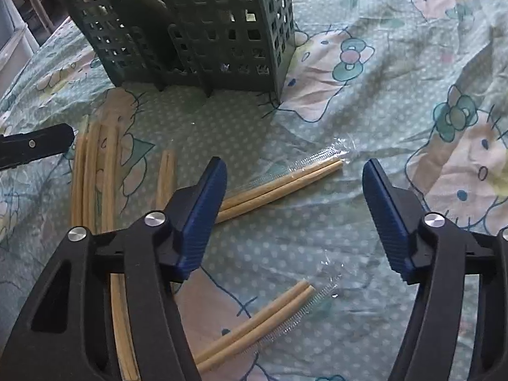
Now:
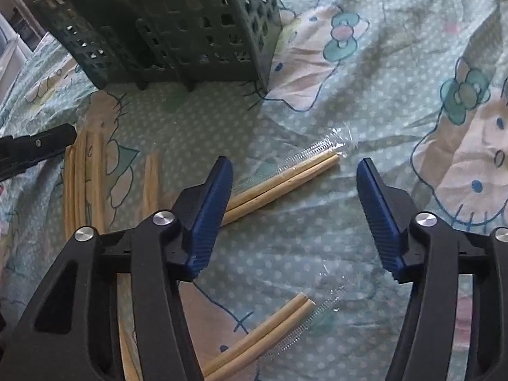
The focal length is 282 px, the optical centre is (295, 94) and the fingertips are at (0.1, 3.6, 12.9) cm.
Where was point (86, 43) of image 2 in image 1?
[111, 40]
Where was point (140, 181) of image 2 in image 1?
[155, 173]
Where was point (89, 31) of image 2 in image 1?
[117, 30]
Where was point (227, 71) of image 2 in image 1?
[246, 81]
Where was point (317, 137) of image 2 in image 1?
[324, 145]
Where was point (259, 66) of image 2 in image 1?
[276, 79]
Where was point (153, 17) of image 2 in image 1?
[185, 25]
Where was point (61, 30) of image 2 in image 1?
[88, 25]
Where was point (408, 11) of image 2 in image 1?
[409, 41]
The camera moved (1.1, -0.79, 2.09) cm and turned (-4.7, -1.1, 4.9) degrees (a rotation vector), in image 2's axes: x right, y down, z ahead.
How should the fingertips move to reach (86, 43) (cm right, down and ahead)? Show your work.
Match in image 1: (111, 40)
Lens distortion: too large to triangulate
Depth ≈ 16.8 cm
Right of the camera ≈ -15.8 cm
Down from the camera ≈ -3.9 cm
From the fingertips = (right, down, depth) − fingertips = (-15.8, -3.9, 16.8) − (0.1, 3.6, 12.9) = (-15.9, -7.5, 3.9) cm
Between the fingers? no
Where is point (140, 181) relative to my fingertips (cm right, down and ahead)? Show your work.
Match in image 1: (155, 173)
Lens distortion: too large to triangulate
Depth ≈ 15.2 cm
Right of the camera ≈ -9.7 cm
Down from the camera ≈ 5.5 cm
From the fingertips = (right, down, depth) − fingertips = (-9.7, 5.5, 15.2) − (0.1, 3.6, 12.9) = (-9.8, 1.9, 2.3) cm
Between the fingers? no
